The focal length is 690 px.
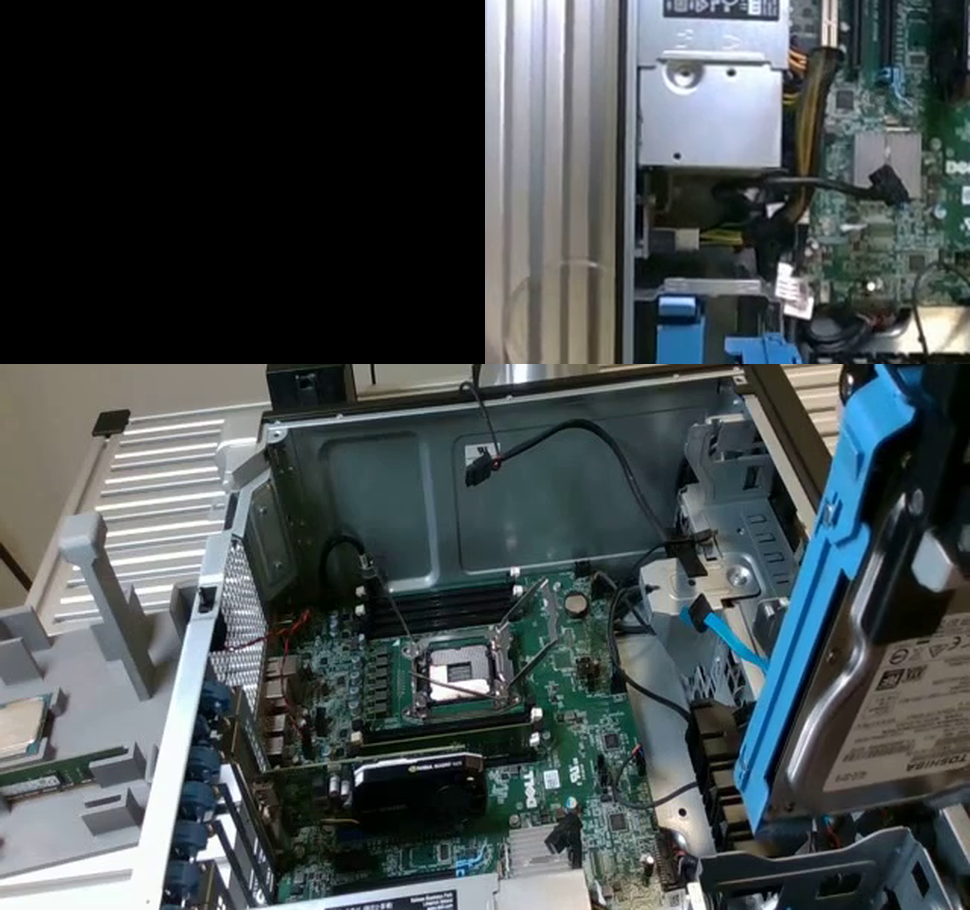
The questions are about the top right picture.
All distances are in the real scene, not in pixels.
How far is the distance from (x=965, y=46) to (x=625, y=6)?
19.9cm

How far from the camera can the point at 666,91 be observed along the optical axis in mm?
303

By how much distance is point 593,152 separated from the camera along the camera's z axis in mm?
472

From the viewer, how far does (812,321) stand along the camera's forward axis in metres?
0.461

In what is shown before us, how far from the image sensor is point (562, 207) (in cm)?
47.1

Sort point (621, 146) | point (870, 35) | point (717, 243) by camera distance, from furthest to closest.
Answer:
point (870, 35)
point (717, 243)
point (621, 146)

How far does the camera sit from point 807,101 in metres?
0.370

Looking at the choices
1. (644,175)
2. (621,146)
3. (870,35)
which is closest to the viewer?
(621,146)

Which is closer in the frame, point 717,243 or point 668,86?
point 668,86

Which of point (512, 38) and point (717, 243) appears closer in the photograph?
point (717, 243)

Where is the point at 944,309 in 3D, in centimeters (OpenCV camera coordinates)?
(15.2, 8.9, 47.3)

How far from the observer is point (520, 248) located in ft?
1.538

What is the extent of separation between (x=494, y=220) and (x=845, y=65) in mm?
259

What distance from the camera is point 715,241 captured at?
0.377 meters

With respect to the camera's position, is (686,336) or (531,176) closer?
(686,336)

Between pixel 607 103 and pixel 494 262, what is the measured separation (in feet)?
0.439

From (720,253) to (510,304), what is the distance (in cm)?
15.9

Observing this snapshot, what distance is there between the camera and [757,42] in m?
0.304

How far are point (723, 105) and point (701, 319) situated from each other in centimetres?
9.9

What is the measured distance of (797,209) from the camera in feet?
1.243

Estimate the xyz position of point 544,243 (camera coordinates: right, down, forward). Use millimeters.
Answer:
(-126, 42, 469)

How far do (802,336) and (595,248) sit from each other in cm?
15.4

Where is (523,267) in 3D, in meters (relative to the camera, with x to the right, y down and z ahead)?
(-0.140, 0.059, 0.468)
